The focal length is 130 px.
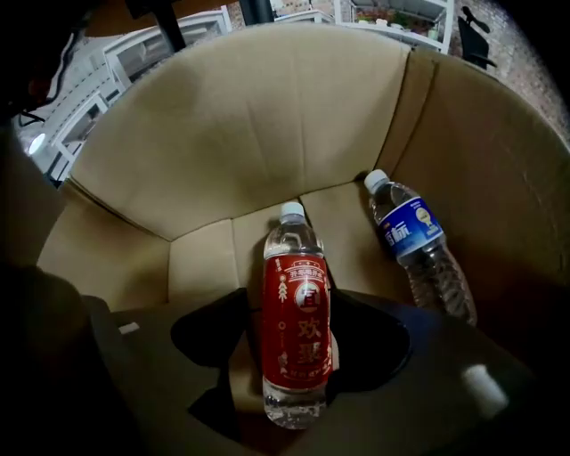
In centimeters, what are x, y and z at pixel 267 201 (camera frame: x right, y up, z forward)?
(-3.0, 3.4, 20.1)

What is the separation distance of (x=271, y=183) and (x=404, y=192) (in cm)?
16.4

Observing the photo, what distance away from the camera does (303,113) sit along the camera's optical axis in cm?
10.6

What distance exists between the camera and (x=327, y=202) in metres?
0.196

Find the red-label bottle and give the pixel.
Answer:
(296, 321)

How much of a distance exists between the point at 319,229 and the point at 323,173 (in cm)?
8.0

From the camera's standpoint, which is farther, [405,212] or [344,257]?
[344,257]

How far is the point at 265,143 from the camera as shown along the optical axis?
12.5 centimetres

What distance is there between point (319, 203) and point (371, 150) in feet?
0.362

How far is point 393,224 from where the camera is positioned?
0.126m

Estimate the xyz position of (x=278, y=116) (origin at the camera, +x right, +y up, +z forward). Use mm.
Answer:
(-8, 99, 104)

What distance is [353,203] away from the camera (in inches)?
7.45

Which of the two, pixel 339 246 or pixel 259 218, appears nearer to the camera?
pixel 339 246

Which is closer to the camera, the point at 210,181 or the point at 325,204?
the point at 210,181

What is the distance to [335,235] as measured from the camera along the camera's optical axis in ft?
0.565

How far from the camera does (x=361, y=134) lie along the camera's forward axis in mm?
135

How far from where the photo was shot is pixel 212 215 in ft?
0.630

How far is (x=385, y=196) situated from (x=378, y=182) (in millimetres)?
25
